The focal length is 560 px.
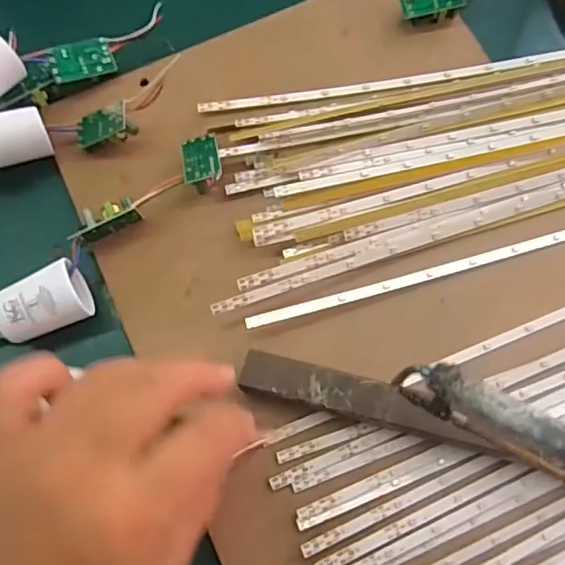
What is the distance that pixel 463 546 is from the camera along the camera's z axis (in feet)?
0.847

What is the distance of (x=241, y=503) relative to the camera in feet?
0.891

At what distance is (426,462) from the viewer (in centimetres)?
27.1

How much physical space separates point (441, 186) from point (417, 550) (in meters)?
0.192

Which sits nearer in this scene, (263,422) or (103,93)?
(263,422)

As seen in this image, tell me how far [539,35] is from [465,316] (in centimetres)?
19.2

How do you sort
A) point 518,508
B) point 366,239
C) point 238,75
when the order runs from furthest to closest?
point 238,75 → point 366,239 → point 518,508

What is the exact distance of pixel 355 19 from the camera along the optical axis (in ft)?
1.176

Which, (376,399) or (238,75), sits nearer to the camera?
(376,399)

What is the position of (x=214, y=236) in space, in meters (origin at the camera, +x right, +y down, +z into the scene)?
(-0.037, -0.025, 0.319)

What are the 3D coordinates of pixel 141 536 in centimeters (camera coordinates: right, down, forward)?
(-4.5, 8.3, 18.1)

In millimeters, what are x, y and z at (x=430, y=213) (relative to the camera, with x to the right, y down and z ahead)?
(83, -38, 307)

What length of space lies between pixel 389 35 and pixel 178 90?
136 mm

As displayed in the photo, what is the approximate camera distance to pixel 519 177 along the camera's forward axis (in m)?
0.310

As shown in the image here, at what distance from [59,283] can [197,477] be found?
14.7cm

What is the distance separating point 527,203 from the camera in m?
0.307

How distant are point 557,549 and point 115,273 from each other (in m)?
0.267

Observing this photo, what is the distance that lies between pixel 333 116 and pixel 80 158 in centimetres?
14.9

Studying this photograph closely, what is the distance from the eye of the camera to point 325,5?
36.1 cm

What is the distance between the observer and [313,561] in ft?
0.849

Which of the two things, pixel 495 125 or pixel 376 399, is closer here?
pixel 376 399

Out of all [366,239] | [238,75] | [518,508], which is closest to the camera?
[518,508]

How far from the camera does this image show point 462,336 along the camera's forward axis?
291 mm
